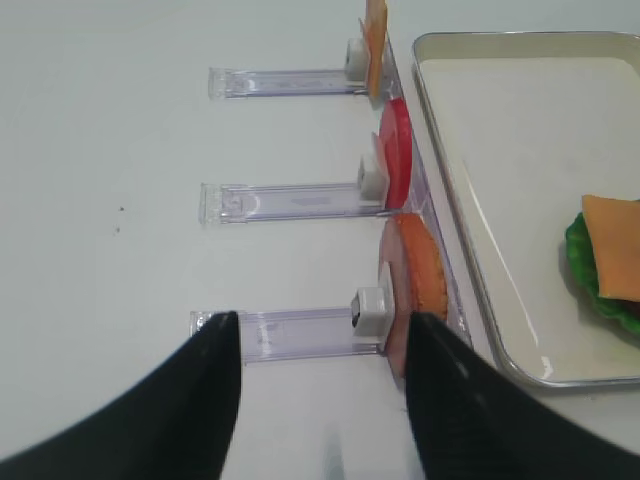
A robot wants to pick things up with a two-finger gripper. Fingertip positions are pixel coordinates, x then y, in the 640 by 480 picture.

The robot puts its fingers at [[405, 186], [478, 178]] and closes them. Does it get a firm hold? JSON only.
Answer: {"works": false, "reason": "finger_hits_object"}

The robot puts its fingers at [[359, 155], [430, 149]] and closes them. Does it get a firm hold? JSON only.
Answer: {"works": true}

